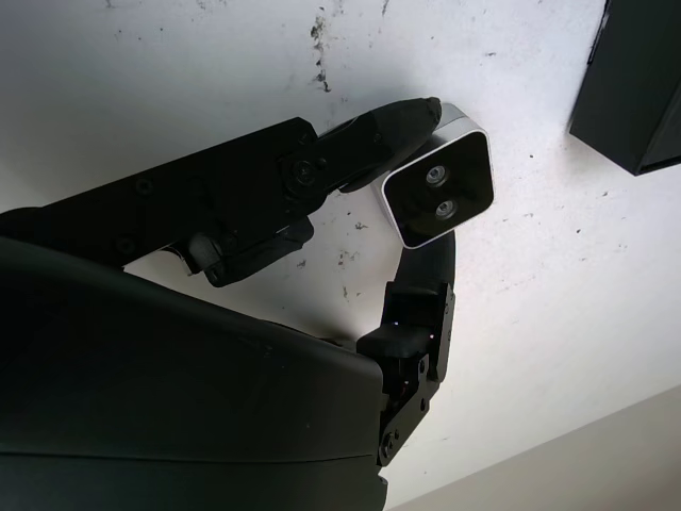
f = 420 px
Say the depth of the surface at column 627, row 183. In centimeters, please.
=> 20.9 centimeters
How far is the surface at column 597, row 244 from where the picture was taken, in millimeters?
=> 241 millimeters
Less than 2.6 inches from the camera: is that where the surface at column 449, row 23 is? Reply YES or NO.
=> NO
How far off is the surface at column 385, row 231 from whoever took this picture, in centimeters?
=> 16.9 centimeters
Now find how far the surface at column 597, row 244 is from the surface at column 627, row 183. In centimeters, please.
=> 4.4 centimeters
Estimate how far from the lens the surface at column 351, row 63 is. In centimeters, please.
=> 12.4 centimeters
